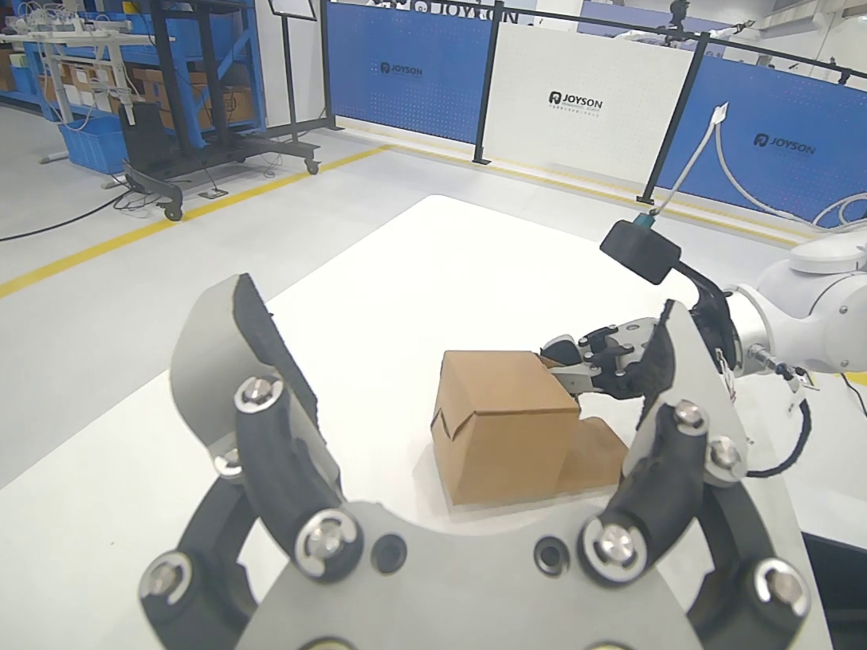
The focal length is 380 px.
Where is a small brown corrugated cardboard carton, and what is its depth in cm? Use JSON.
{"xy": [511, 436], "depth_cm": 26.6}
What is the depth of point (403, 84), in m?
3.23
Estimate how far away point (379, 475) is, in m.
0.31
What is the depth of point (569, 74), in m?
2.75
